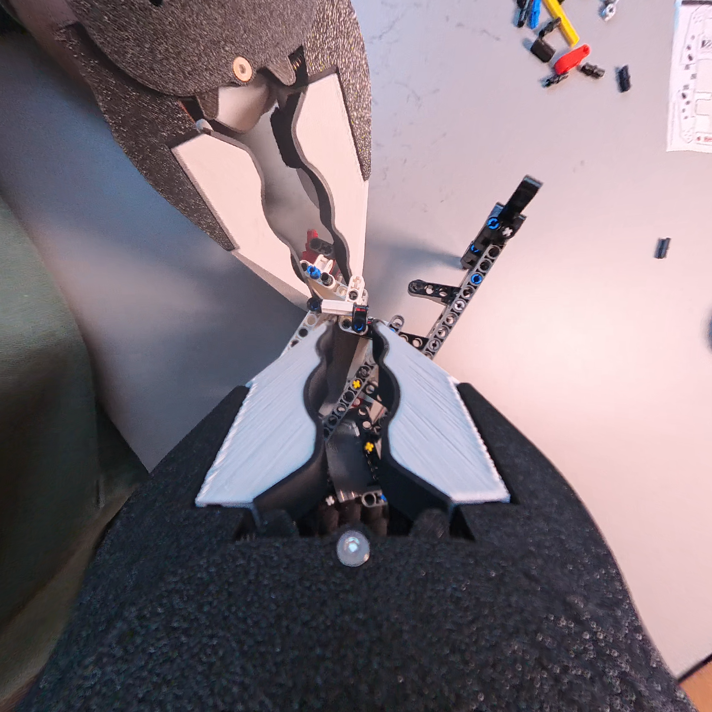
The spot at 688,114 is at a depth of 0.235 metres.
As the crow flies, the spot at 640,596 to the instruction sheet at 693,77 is 0.447 metres.
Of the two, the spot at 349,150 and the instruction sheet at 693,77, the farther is the instruction sheet at 693,77.
